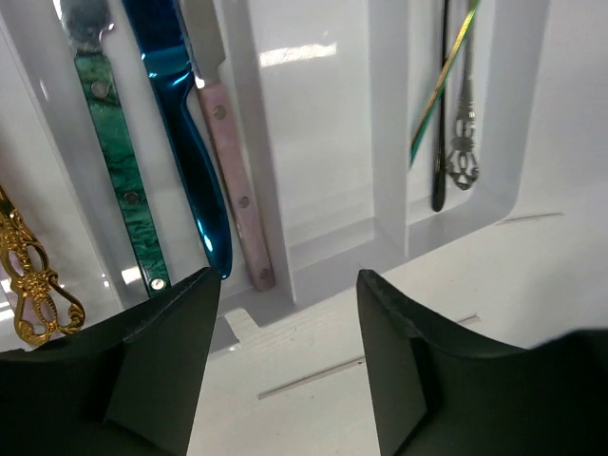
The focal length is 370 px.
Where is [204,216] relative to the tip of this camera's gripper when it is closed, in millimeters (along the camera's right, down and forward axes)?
(-42, -26, 37)

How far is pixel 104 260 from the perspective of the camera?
0.566 feet

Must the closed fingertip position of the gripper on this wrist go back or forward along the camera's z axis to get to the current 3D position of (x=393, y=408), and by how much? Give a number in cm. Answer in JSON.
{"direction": "back", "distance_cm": 5.6}

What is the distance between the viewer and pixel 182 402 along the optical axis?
0.108 meters

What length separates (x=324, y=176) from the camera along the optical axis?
0.219 metres

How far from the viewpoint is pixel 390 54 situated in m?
0.197

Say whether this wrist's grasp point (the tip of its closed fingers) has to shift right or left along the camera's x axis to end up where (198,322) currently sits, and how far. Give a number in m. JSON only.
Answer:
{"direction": "left", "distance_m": 0.029}

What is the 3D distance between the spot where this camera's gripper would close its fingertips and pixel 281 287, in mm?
66

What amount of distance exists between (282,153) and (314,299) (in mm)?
82

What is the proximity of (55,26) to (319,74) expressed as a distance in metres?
0.116

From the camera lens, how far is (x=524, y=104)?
0.786 feet

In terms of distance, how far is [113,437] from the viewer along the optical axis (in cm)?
7.3

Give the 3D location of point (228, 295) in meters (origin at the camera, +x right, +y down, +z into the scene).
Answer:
(-0.042, 0.036, 0.218)

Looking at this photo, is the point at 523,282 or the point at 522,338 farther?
the point at 522,338

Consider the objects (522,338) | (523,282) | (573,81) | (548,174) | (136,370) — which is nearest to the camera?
(136,370)

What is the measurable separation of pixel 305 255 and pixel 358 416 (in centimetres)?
19.2

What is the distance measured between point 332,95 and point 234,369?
0.181m

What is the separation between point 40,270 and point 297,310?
119 millimetres

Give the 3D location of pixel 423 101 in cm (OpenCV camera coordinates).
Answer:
(7.6, -8.2, 22.9)

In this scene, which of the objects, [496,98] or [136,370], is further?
[496,98]

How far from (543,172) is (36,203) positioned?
378mm

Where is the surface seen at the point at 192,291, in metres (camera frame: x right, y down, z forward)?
(-0.034, 0.018, 0.117)

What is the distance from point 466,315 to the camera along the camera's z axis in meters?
0.362

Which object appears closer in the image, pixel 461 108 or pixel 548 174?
pixel 461 108

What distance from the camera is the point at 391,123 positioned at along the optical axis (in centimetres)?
20.6

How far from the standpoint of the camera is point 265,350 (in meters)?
0.252

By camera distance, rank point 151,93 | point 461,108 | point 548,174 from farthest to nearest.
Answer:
1. point 548,174
2. point 461,108
3. point 151,93
